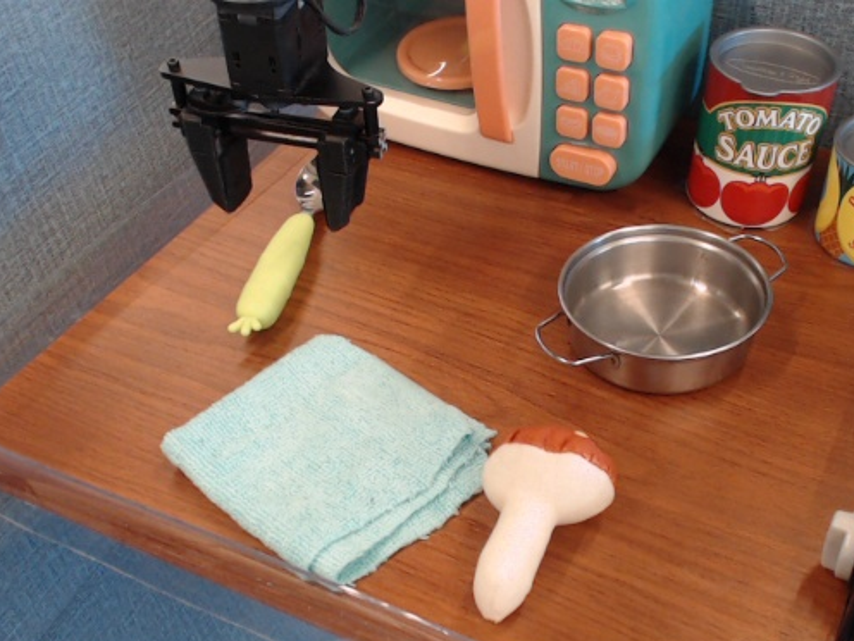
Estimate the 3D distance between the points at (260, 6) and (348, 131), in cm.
6.4
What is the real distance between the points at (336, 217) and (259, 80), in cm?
7.0
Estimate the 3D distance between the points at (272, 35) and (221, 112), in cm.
6.0
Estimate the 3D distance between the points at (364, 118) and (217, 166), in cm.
7.7
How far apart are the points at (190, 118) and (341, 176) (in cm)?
7.3
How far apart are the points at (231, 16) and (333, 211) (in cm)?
9.4
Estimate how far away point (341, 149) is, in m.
0.459
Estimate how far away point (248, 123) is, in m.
0.474
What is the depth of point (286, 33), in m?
0.437
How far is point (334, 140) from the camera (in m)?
0.458
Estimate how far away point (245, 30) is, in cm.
43.4
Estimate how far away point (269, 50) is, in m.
0.438
